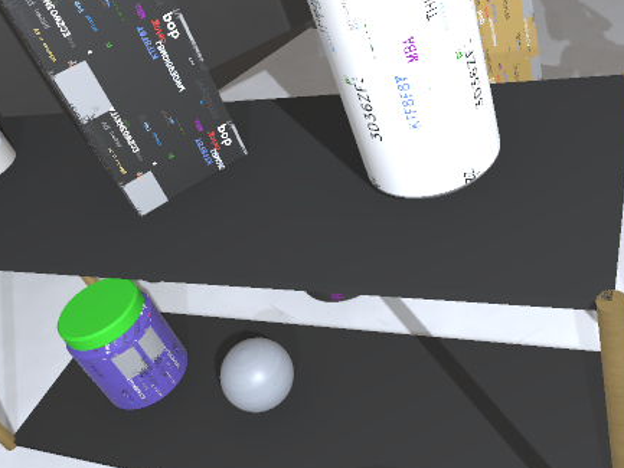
1. Guess how far the ball near (257,375) is from the lens. [centimetres] Reply in plain English.
51.4 cm from the camera.
2. For the log: distance between the surface at (208,120) and the jar near (123,343) (centimetres)? Reply in plain English.
Just about 24.8 cm.
3. What's the range from the camera to the surface at (320,308) (centimetres)? Reply in plain English.
Close to 62.2 cm.
